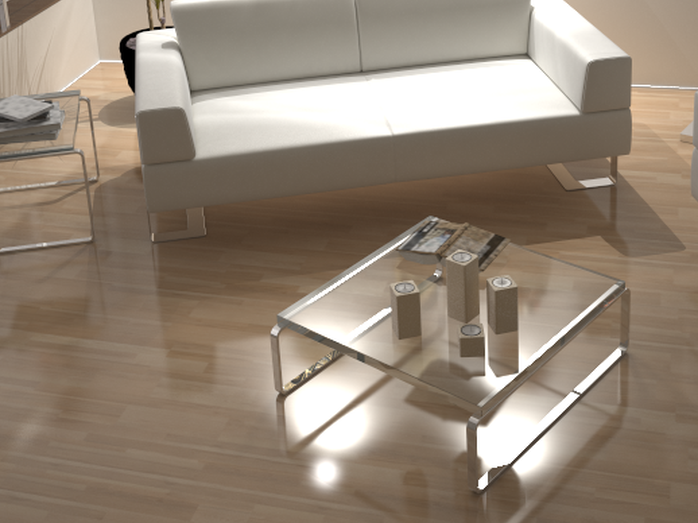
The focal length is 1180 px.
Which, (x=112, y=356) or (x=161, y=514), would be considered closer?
(x=161, y=514)

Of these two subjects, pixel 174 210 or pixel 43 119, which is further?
pixel 174 210

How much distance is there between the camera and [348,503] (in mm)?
3150

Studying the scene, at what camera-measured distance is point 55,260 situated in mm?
4299

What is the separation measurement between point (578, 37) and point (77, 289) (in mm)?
2031

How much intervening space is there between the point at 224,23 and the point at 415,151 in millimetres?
954

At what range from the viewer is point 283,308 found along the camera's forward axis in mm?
3951

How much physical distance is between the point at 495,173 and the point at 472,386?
1759 millimetres

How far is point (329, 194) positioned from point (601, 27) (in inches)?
63.8

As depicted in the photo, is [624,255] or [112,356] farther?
[624,255]

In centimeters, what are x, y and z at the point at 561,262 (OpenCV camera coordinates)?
(63, 0, 362)

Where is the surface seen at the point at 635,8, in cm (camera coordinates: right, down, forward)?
(129, -113, 524)

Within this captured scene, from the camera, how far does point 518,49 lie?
15.6ft

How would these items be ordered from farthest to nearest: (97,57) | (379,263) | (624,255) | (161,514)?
(97,57) → (624,255) → (379,263) → (161,514)

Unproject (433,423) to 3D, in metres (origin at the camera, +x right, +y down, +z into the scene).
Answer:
(0.23, 0.43, 3.40)

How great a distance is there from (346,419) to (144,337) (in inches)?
30.8

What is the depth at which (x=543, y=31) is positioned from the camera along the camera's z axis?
457cm

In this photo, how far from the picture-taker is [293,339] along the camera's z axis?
379 cm

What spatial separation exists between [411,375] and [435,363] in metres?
0.08

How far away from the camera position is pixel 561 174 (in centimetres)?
467

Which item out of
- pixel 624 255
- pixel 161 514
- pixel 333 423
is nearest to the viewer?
pixel 161 514

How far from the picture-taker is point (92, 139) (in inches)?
187

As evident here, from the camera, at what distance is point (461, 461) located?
326cm
